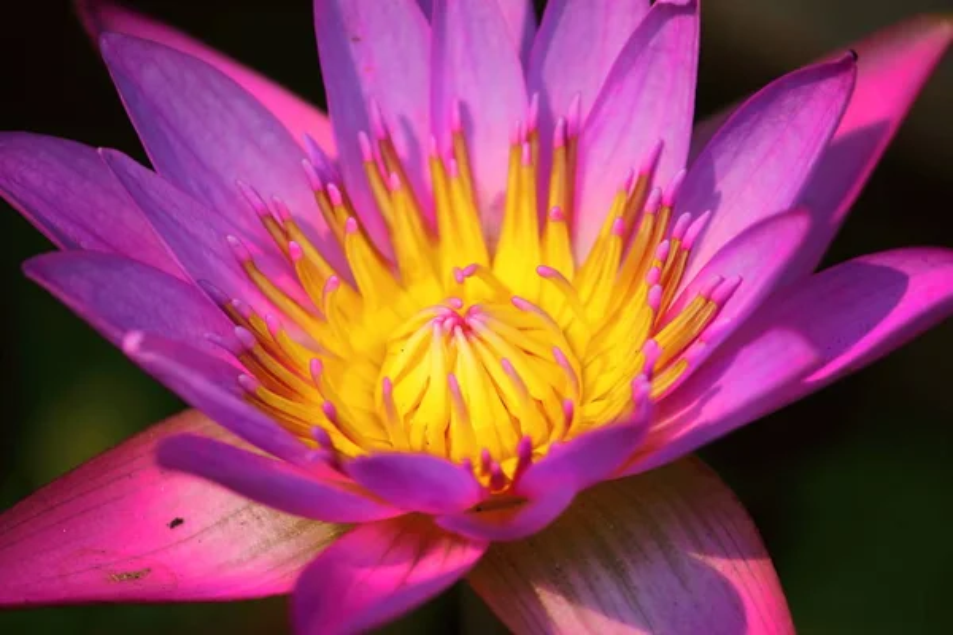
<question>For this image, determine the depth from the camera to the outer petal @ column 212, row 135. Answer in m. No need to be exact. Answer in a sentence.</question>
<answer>The outer petal @ column 212, row 135 sits 0.15 m from the camera.</answer>
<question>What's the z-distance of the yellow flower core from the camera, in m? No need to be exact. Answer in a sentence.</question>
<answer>The picture puts the yellow flower core at a depth of 0.15 m.</answer>
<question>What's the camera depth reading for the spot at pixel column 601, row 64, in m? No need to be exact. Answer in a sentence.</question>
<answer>In camera coordinates, the spot at pixel column 601, row 64 has a depth of 0.15 m.</answer>
